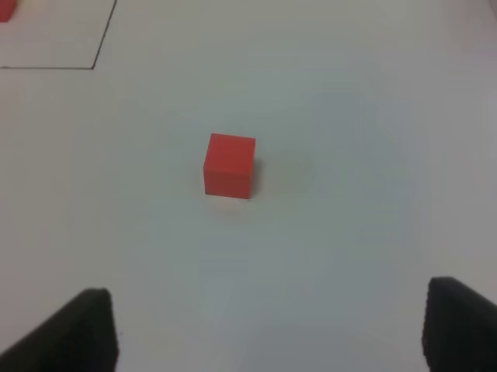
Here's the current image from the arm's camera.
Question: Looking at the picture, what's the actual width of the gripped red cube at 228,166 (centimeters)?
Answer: 3.9

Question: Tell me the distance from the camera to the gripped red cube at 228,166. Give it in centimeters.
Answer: 38.4

